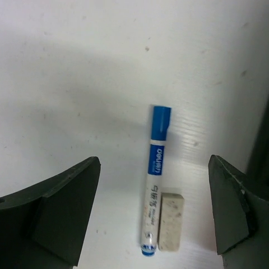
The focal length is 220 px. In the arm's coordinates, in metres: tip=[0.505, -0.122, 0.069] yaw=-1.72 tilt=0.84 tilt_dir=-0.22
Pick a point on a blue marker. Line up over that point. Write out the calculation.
Blue marker: at (155, 196)
Where the gripper would land: (147, 152)
Gap right in the image: about 0.007 m
Gap up in the image: about -0.040 m
Image right, in the arm's axes = (cos(yaw), sin(yaw)) = (cos(-1.72), sin(-1.72)) = (-0.149, -0.989)
Image up, in the arm's axes = (-sin(yaw), cos(yaw)) = (0.989, -0.149)
Move = gap right * image right + gap up * image up = 0.007 * (-0.149, -0.989) + (-0.040) * (0.989, -0.149) = (-0.041, -0.001) m
Target = tip + move = (0.505, -0.122) + (-0.041, -0.001) = (0.464, -0.123) m
Distance to move = sqrt((-0.041)^2 + (-0.001)^2) = 0.041 m
Lined up before the move (within 0.02 m)? 0.041 >= 0.02, so no
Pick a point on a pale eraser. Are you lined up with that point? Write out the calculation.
Pale eraser: at (170, 221)
Where the gripper would land: (147, 152)
Gap right in the image: about 0.021 m
Gap up in the image: about -0.067 m
Image right, in the arm's axes = (cos(yaw), sin(yaw)) = (cos(-1.72), sin(-1.72)) = (-0.149, -0.989)
Image up, in the arm's axes = (-sin(yaw), cos(yaw)) = (0.989, -0.149)
Move = gap right * image right + gap up * image up = 0.021 * (-0.149, -0.989) + (-0.067) * (0.989, -0.149) = (-0.069, -0.011) m
Target = tip + move = (0.505, -0.122) + (-0.069, -0.011) = (0.436, -0.133) m
Distance to move = sqrt((-0.069)^2 + (-0.011)^2) = 0.070 m
Lined up (within 0.02 m)? 0.070 >= 0.02, so no
